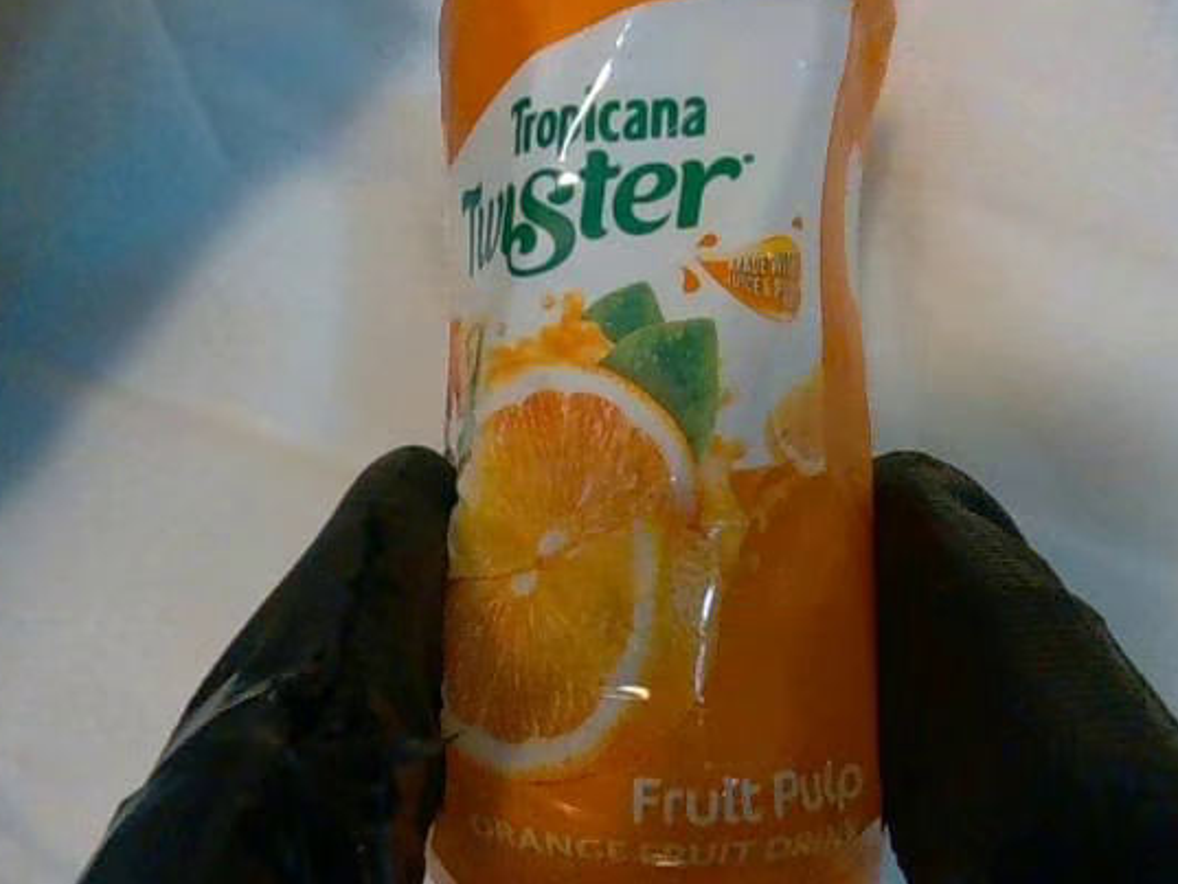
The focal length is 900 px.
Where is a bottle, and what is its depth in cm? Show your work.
Pixel: (661, 66)
Endpoints: (448, 424), (867, 429)
Apparent size = √((867 − 448)² + (429 − 424)²) = 419 px
Actual size ≈ 4.1 cm
Depth = focal length × actual size ÷ apparent size = 900 × 4.1 ÷ 419 = 8.8 cm
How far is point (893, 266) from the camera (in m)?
0.128
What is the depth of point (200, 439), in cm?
14.5
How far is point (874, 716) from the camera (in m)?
0.080
